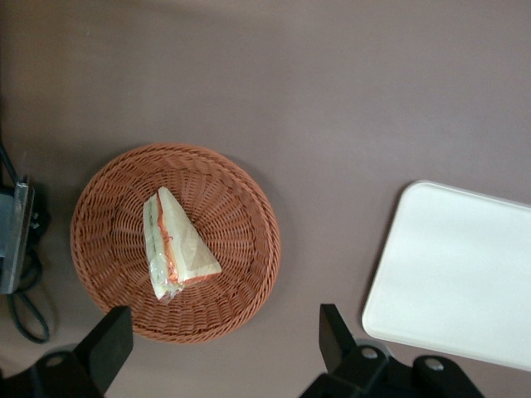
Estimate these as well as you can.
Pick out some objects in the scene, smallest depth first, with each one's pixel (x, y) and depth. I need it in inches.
- wrapped sandwich: [178, 259], 15.3 in
- brown wicker basket: [231, 213], 18.8 in
- white tray: [453, 275], 20.3 in

